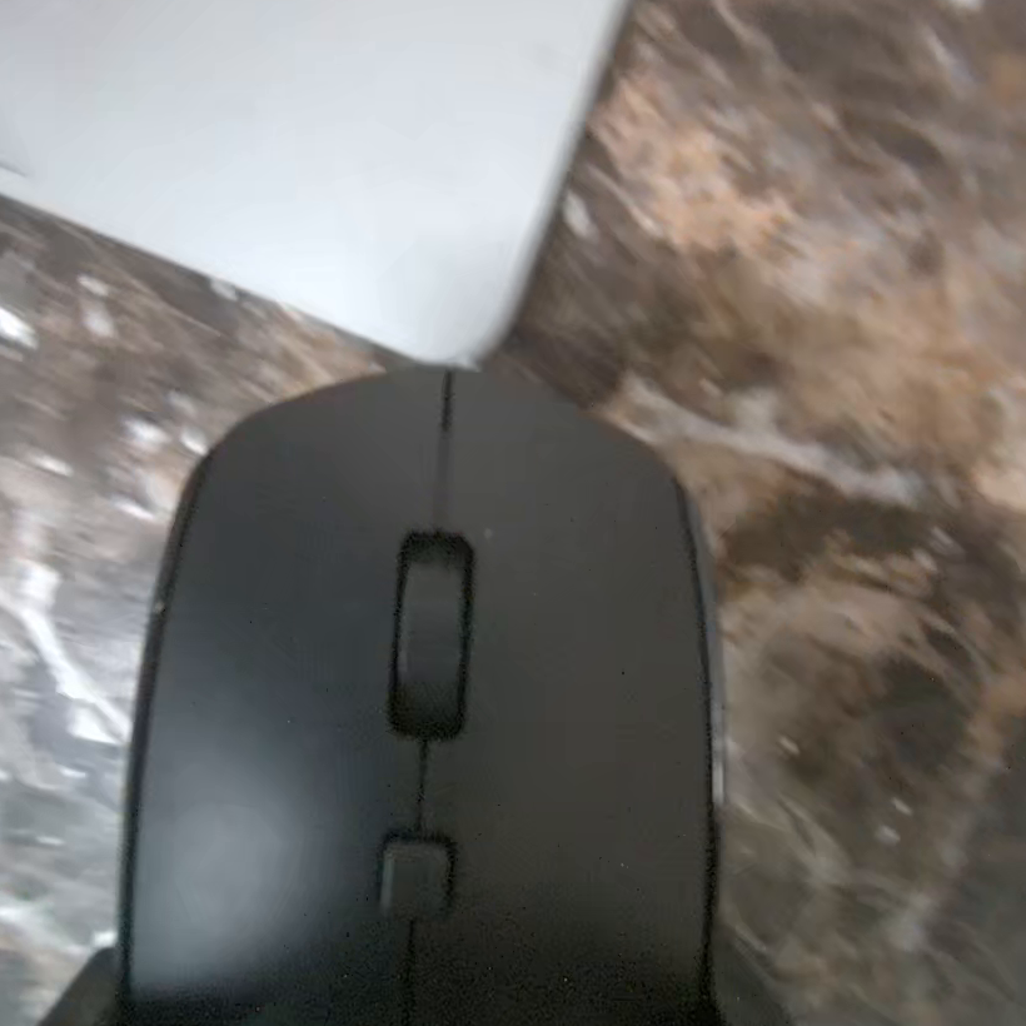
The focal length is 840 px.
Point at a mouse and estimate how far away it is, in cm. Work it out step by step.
Pixel: (419, 905)
Opposite edges: (125, 806), (717, 834)
Size in pixels = sqrt((717 - 125)^2 + (834 - 806)^2) = 593 px
Real size: about 5.4 cm
Depth = focal length * real size / size in pixels = 840 * 5.4 / 593 = 7.6 cm
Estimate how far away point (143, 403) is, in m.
0.15
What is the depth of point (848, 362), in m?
0.12
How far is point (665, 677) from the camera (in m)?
0.08
